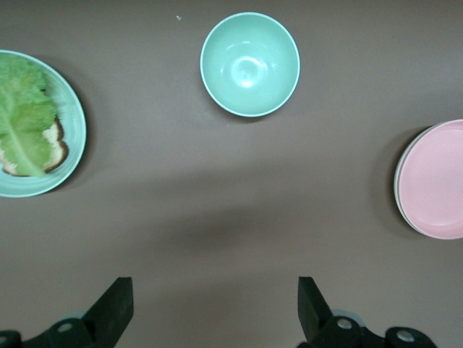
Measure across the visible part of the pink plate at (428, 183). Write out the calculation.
Real size ≈ 17.9 cm
Opposite edges: (428, 129), (428, 235)
Apparent size = 235 - 129 = 106 px
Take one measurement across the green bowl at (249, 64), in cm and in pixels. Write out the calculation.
Real size ≈ 13.6 cm
Opposite edges: (200, 64), (299, 64)
Apparent size = 299 - 200 = 99 px
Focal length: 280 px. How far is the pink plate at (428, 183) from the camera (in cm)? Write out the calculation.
Distance from the camera = focal length * real size / apparent size = 280 * 17.9 / 106 = 47.3 cm
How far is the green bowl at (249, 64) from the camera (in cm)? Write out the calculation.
Distance from the camera = focal length * real size / apparent size = 280 * 13.6 / 99 = 38.5 cm
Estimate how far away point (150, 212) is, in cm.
44.3
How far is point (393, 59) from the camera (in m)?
0.441
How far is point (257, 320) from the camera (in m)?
0.485
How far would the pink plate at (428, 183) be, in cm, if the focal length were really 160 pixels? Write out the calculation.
Distance from the camera = focal length * real size / apparent size = 160 * 17.9 / 106 = 27.0 cm
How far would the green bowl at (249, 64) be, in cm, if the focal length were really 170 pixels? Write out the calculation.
Distance from the camera = focal length * real size / apparent size = 170 * 13.6 / 99 = 23.4 cm
